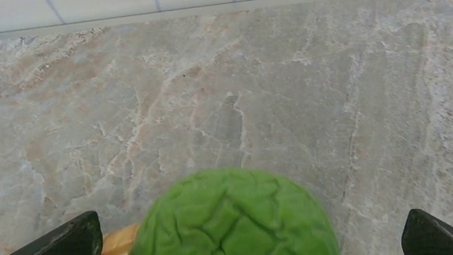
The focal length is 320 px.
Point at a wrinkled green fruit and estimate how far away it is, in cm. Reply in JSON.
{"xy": [232, 233], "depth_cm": 8.5}
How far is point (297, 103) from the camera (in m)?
0.20
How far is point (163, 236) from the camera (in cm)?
9.1
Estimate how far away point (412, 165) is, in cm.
17.7
